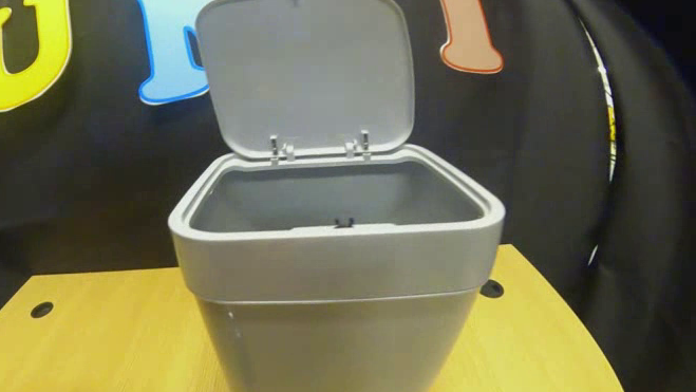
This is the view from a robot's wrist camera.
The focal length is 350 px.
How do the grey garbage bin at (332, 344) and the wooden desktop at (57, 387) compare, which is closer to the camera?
grey garbage bin
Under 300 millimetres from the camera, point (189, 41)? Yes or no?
no
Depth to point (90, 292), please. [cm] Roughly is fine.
48
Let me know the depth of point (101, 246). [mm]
532
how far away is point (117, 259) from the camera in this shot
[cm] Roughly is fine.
55
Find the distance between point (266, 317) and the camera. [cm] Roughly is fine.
18
